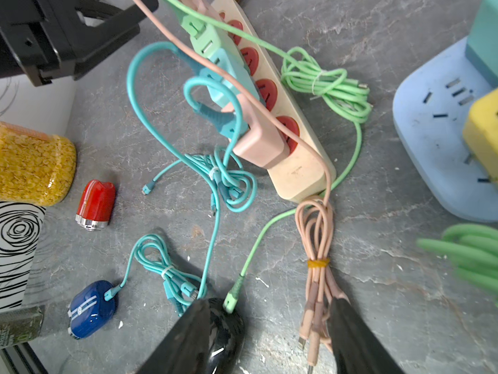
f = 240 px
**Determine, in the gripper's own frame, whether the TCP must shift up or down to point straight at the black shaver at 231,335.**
down

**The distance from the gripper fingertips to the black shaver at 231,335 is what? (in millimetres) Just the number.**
135

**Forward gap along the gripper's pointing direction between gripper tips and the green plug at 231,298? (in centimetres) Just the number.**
8.1

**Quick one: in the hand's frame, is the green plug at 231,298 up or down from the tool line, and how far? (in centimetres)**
down 9.9

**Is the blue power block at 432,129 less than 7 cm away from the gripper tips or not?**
No.

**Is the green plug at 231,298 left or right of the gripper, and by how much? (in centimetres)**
left 3.4

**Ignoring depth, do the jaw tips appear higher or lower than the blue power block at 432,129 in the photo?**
Lower.

